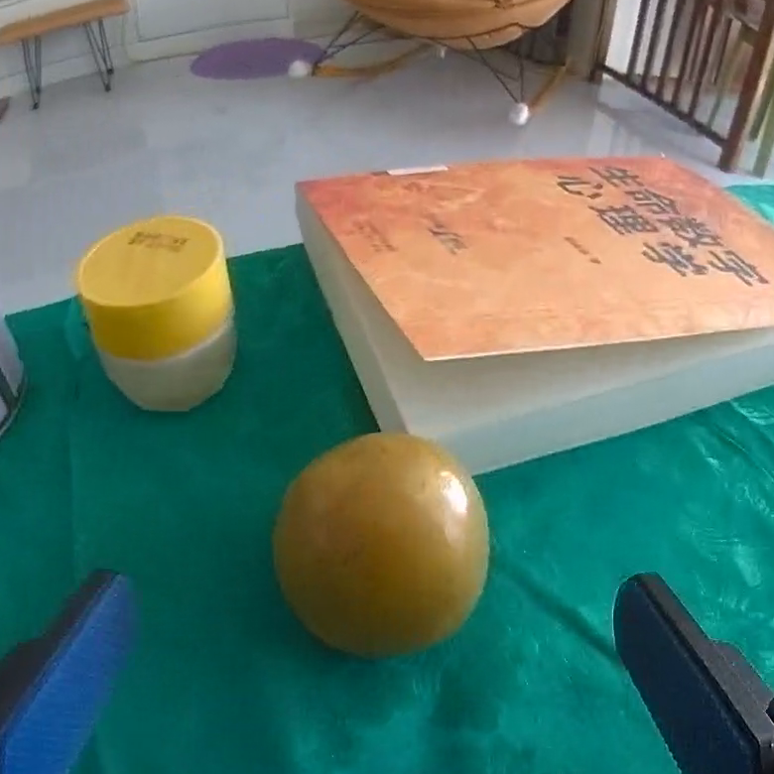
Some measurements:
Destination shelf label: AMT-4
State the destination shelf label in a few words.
Shelf label AMT-4
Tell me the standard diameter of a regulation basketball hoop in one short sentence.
A regulation basketball hoop is 18 inches (about 46 cm) in diameter.
How wide do my fingers need to spread to hold the round yellow-green fruit at x=382, y=544?
1.8 inches.
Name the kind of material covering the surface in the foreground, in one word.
Cloth
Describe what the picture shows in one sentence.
A round yellowish-brown fruit sits between two gripper fingers on a green cloth, with a yellow-lidded jar and a thick orange book behind it.
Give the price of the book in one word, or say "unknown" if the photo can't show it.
Unknown
